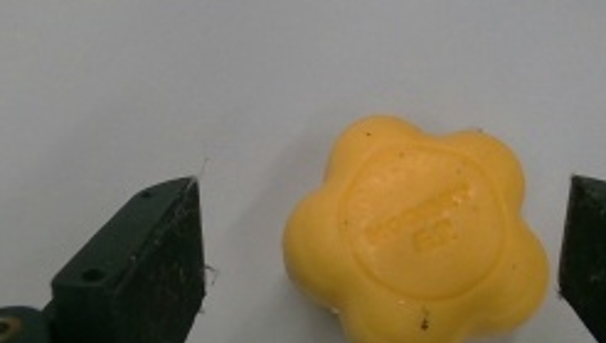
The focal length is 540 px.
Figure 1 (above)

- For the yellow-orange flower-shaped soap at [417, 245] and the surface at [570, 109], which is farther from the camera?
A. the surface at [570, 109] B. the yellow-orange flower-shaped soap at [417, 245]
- A
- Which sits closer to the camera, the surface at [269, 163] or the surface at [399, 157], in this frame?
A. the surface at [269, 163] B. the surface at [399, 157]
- B
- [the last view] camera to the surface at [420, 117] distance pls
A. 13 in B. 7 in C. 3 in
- B
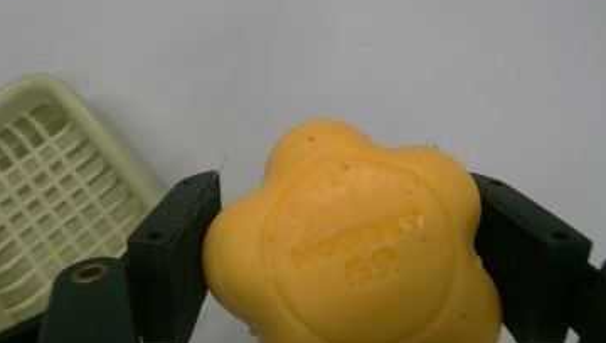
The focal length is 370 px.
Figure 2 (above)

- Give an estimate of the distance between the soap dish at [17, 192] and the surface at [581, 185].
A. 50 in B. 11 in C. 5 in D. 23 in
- B
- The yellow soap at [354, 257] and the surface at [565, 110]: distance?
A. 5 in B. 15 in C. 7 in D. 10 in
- C
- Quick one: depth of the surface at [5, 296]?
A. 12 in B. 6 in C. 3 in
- B
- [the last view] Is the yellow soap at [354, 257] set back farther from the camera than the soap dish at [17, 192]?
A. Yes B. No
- B
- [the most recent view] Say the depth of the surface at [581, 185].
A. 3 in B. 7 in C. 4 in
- B
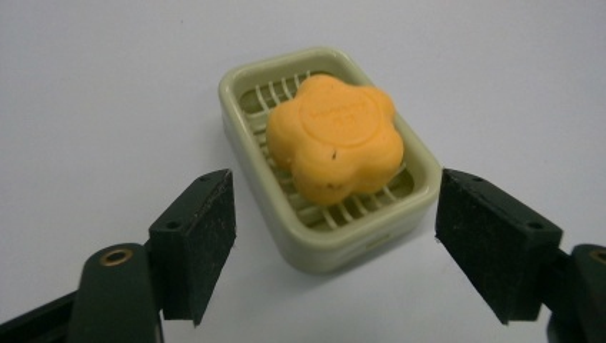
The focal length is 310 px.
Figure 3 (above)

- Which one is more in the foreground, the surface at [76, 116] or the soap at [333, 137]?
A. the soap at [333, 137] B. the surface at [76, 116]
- A
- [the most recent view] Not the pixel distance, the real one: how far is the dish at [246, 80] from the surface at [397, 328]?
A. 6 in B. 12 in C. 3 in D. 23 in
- A
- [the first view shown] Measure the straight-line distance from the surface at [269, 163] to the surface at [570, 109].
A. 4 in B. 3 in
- A
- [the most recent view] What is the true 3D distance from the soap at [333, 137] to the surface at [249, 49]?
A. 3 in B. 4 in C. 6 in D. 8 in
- C
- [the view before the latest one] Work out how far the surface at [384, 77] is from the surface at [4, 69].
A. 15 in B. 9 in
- B
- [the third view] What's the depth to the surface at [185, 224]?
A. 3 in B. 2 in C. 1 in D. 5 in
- A
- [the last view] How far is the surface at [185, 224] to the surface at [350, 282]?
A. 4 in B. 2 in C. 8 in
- A
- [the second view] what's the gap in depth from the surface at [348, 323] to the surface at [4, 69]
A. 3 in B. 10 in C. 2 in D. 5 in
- D
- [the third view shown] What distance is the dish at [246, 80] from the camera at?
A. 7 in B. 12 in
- A
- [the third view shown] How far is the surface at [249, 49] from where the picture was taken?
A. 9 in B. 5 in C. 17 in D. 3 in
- A
